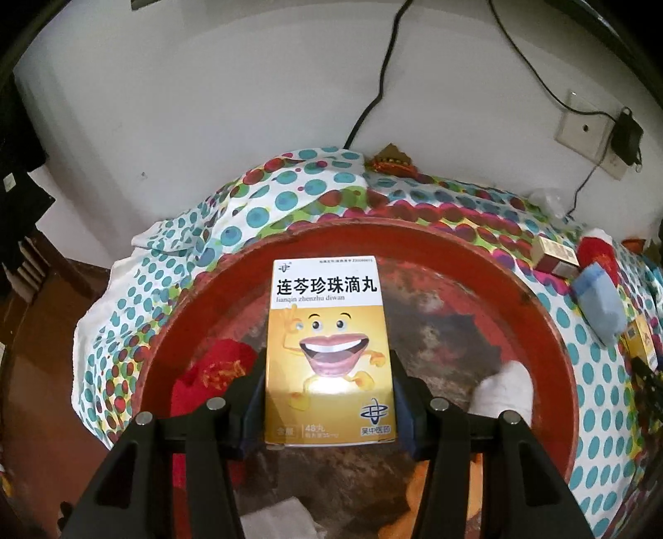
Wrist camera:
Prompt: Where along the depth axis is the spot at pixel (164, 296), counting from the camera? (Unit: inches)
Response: Approximately 13.5 in.

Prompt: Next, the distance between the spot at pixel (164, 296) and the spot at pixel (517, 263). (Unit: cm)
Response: Around 47.9 cm, point to point.

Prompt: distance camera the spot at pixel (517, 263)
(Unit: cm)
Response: Roughly 21.7 cm.

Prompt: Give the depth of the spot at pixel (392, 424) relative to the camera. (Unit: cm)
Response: Roughly 8.3 cm.

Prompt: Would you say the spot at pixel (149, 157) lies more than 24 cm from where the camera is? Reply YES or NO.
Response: YES

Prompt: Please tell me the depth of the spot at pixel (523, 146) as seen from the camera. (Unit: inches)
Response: Approximately 8.8 in.

